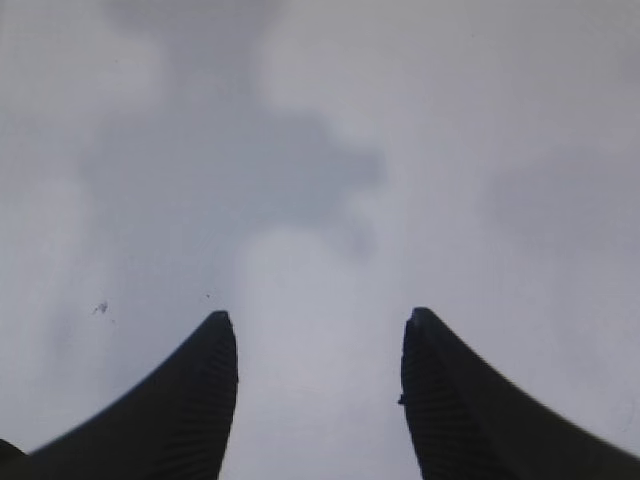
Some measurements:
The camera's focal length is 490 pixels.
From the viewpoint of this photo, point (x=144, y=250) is 27.3 cm away.
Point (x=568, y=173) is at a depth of 29.4 cm.
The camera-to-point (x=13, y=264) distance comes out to 26.8 cm.
